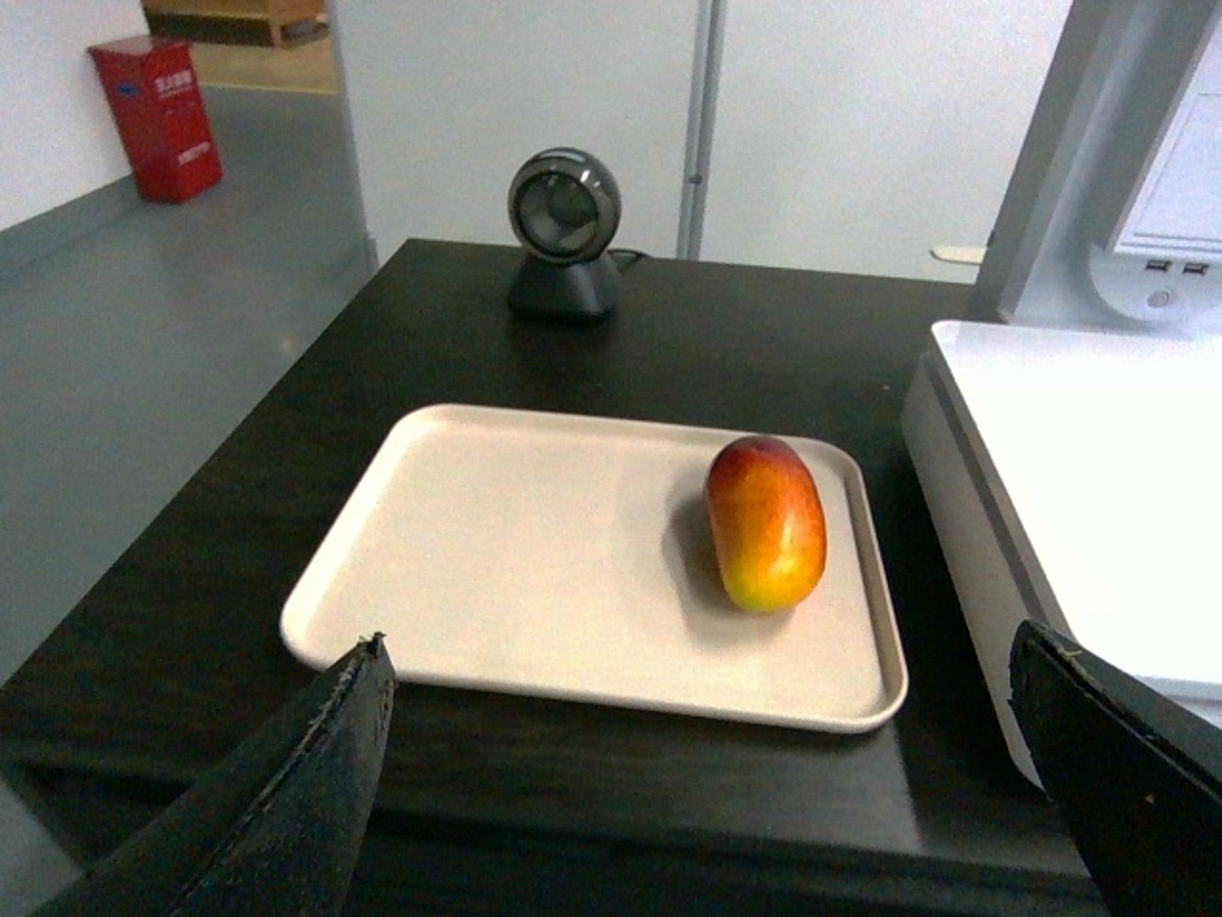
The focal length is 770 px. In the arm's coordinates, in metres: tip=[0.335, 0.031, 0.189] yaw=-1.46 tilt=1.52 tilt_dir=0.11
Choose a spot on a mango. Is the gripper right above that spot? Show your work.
Mango: at (764, 522)
Where the gripper would land: below the picture
Error right in the picture ≈ 0.069 m
Error up in the picture ≈ 0.233 m
Picture right, in the arm's axes = (cos(yaw), sin(yaw)) = (cos(-1.46), sin(-1.46)) = (0.111, -0.994)
Picture up, in the arm's axes = (-sin(yaw), cos(yaw)) = (0.994, 0.111)
Move = error right × picture right + error up × picture up = 0.069 × (0.111, -0.994) + 0.233 × (0.994, 0.111) = (0.239, -0.043) m
New position = tip + move = (0.335, 0.031) + (0.239, -0.043) = (0.574, -0.012) m
Length of the move = √(0.239² + (-0.043)²) = 0.243 m
Lined up (within 0.02 m)? 0.243 ≥ 0.02, so no
